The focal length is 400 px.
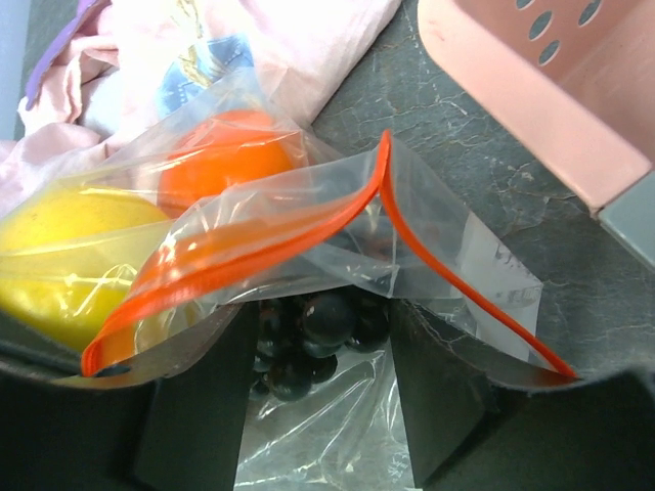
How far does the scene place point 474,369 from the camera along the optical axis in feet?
0.24

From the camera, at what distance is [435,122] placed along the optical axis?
6.86 inches

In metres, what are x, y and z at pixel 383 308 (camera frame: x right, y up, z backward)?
(0.021, -0.023, -0.150)

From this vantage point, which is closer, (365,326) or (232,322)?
(232,322)

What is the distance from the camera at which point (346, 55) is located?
18.9 centimetres

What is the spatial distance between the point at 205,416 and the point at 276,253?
0.150 feet

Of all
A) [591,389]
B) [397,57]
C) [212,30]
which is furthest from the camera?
[212,30]

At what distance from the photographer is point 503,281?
0.467ft

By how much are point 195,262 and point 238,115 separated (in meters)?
0.10

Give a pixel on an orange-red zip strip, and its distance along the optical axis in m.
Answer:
(234, 256), 0.113 m

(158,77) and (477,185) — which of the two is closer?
(477,185)

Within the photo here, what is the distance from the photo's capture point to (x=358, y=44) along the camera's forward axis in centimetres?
18.7

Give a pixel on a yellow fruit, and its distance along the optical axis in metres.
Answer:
(71, 256), 0.138 metres

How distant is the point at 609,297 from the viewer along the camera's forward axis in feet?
0.43

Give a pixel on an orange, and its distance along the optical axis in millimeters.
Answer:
(225, 152), 165 millimeters

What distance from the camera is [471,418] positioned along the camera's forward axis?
0.216 feet

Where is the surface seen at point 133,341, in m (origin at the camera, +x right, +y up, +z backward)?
(-0.058, -0.028, -0.120)

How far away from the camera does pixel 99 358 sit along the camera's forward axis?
0.379 feet

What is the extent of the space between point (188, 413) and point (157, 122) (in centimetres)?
21.7

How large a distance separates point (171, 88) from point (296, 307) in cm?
16.7
